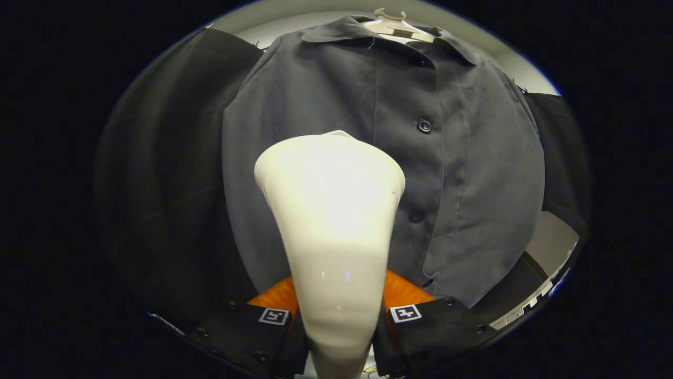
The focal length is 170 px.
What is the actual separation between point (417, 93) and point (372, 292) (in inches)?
7.97

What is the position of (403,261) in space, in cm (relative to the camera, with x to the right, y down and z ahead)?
(7.0, 9.0, 16.7)

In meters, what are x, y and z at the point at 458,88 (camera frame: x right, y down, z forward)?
(0.142, -0.144, 0.125)

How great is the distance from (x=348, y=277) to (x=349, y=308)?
2.1cm

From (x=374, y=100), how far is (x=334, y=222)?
13.8 cm

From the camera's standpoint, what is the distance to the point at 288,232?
0.09 meters

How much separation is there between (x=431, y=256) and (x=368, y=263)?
0.432 ft

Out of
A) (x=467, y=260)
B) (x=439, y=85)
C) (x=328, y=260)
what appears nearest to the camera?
(x=328, y=260)

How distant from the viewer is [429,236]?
0.16 meters

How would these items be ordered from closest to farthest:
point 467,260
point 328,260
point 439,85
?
point 328,260 < point 439,85 < point 467,260

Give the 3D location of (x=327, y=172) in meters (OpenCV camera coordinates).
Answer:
(-0.007, -0.012, 0.088)

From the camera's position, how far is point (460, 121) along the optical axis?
0.14m

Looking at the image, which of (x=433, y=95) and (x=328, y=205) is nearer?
(x=328, y=205)

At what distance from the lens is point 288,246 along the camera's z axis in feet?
0.29

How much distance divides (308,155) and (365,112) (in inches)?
3.76

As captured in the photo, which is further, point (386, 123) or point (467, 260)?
point (467, 260)

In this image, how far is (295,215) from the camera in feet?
0.28

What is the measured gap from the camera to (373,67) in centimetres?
12.7

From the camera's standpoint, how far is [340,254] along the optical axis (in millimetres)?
80

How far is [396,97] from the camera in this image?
138 mm

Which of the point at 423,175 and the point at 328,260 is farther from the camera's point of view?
the point at 423,175

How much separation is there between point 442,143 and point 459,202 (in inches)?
3.08

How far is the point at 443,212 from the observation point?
0.16 m
